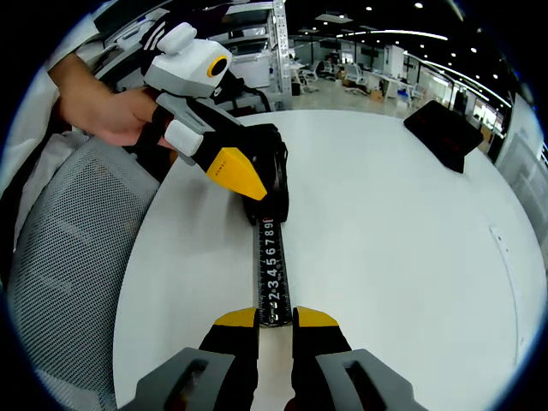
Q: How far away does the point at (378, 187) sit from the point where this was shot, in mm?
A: 219
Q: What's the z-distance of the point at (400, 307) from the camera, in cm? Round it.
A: 12
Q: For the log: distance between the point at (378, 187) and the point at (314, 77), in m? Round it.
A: 4.91
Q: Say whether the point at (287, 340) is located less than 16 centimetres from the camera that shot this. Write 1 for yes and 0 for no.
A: 1
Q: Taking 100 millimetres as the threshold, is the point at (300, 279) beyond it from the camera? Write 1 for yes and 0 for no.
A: 1
